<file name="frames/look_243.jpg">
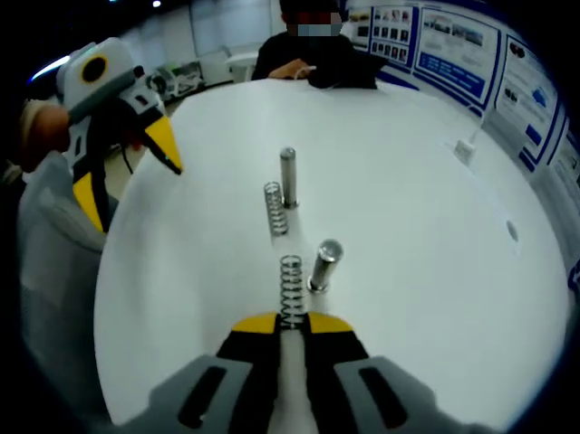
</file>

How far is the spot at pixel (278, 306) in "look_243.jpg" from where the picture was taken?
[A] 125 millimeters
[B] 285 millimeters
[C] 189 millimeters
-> [A]
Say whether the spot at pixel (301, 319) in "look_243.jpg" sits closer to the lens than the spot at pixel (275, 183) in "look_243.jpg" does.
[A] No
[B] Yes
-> [B]
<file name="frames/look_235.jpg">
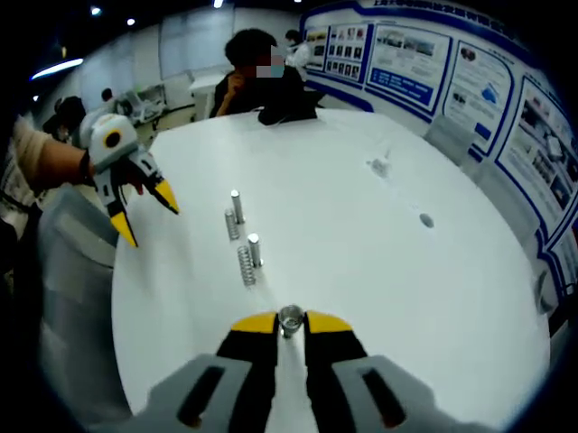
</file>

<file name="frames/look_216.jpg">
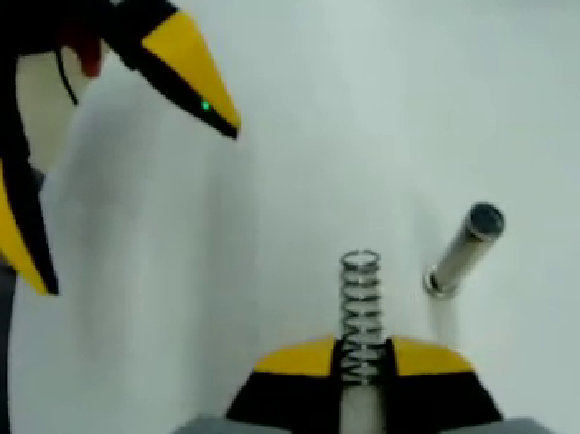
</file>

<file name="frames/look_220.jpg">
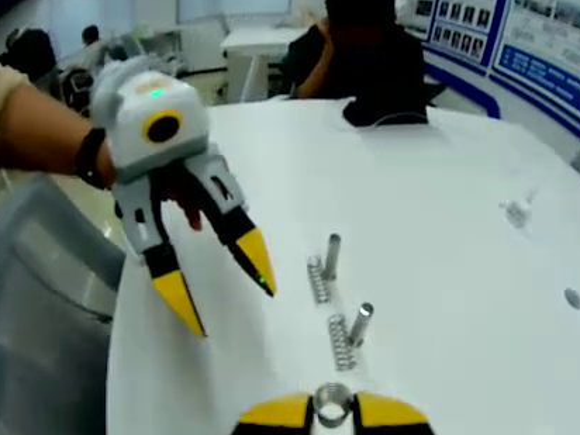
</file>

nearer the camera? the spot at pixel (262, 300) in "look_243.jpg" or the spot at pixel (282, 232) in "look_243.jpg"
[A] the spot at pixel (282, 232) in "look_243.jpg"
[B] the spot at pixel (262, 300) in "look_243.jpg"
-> [B]
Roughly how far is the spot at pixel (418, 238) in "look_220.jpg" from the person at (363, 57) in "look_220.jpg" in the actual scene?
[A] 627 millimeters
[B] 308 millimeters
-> [A]
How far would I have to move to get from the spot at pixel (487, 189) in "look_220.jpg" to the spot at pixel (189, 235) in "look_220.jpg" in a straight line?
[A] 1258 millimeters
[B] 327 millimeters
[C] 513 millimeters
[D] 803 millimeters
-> [C]
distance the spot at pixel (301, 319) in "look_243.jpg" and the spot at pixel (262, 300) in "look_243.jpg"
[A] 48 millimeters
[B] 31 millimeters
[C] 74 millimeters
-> [B]
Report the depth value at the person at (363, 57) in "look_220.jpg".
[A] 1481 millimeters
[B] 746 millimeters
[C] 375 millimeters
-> [B]
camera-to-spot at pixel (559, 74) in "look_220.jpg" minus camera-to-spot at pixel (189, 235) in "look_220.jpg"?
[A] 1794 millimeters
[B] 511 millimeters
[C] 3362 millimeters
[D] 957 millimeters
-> [D]
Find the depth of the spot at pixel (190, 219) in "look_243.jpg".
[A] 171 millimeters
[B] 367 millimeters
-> [A]
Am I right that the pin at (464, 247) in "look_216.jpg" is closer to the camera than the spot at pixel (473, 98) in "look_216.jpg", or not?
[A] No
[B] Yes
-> [B]
